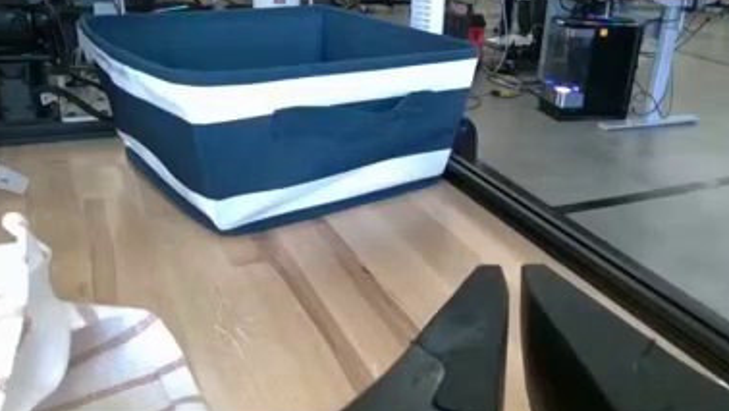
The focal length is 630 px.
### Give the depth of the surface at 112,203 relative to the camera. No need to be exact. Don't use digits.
five hundred forty millimetres

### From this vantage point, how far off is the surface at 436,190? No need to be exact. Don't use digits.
five hundred ninety millimetres

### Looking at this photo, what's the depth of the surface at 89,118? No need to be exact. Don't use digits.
seven hundred five millimetres

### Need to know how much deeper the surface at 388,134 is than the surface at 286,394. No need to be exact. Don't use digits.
two hundred seven millimetres

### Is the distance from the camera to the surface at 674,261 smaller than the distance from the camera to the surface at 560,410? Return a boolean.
false

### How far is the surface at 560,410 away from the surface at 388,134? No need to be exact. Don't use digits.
four hundred sixty-eight millimetres

